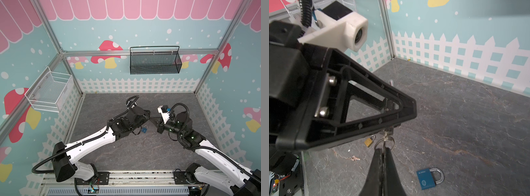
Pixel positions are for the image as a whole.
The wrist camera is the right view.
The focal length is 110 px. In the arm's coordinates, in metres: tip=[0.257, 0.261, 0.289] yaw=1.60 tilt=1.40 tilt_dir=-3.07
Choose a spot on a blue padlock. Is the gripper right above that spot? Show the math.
Blue padlock: at (429, 177)
Going straight down, the gripper lands at: (381, 156)
Offset right in the picture ≈ 0.057 m
Offset up in the picture ≈ 0.062 m (as if seen from straight overhead; perspective puts the point's pixel below the landing spot)
Picture right, in the arm's axes = (cos(yaw), sin(yaw)) = (cos(1.60), sin(1.60)) = (-0.029, 1.000)
Picture up, in the arm's axes = (-sin(yaw), cos(yaw)) = (-1.000, -0.029)
Move = offset right × picture right + offset up × picture up = 0.057 × (-0.029, 1.000) + 0.062 × (-1.000, -0.029) = (-0.064, 0.055) m
Target = tip + move = (0.257, 0.261) + (-0.064, 0.055) = (0.193, 0.316) m
Distance to move = √((-0.064)² + 0.055²) = 0.084 m
Lined up (within 0.02 m)? 0.084 ≥ 0.02, so no
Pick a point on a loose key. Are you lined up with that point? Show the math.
Loose key: at (354, 158)
Going straight down, the gripper lands at: (381, 156)
Offset right in the picture ≈ -0.164 m
Offset up in the picture ≈ 0.140 m
Picture right, in the arm's axes = (cos(yaw), sin(yaw)) = (cos(1.60), sin(1.60)) = (-0.029, 1.000)
Picture up, in the arm's axes = (-sin(yaw), cos(yaw)) = (-1.000, -0.029)
Move = offset right × picture right + offset up × picture up = -0.164 × (-0.029, 1.000) + 0.140 × (-1.000, -0.029) = (-0.135, -0.168) m
Target = tip + move = (0.257, 0.261) + (-0.135, -0.168) = (0.122, 0.093) m
Distance to move = √((-0.135)² + (-0.168)²) = 0.216 m
Lined up (within 0.02 m)? 0.216 ≥ 0.02, so no
